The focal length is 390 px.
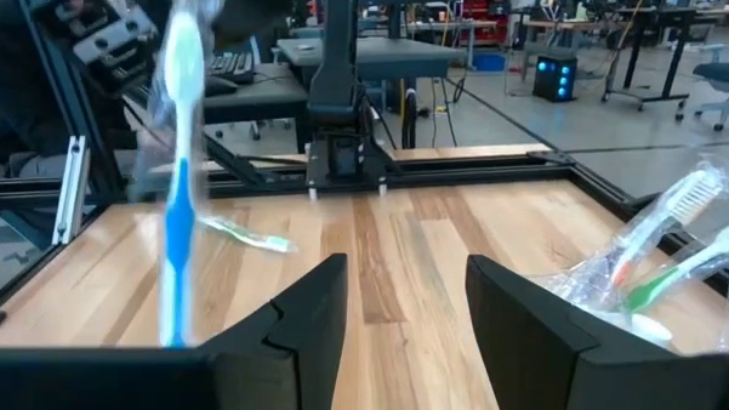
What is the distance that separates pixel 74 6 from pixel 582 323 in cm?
27.2

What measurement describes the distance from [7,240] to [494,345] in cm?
168.1

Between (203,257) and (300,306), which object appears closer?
(300,306)

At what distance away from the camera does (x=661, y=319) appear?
0.360 meters

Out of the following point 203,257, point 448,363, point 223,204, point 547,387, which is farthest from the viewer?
point 223,204

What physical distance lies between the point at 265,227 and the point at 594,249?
1.362ft

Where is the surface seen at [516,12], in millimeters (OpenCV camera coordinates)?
(1951, -2475, 4983)

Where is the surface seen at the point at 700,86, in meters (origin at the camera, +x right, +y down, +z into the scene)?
(3.787, -1.333, 4.326)

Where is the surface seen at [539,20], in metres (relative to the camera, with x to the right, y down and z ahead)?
(2.180, -2.310, 4.827)

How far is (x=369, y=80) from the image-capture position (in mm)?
1027

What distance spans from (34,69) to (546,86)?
4.924m

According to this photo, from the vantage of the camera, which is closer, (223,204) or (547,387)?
(547,387)

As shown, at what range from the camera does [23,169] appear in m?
1.123

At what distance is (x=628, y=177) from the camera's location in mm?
2751

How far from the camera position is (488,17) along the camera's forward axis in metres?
5.131

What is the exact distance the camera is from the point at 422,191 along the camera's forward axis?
24.29 inches

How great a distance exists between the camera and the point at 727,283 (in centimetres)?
38.7

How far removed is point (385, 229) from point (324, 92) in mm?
207

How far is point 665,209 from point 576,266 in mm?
218

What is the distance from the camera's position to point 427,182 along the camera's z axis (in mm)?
631

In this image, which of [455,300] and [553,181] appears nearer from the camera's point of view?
[455,300]

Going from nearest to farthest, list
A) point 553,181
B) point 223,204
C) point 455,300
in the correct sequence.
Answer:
point 455,300 < point 223,204 < point 553,181

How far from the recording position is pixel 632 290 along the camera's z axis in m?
0.251
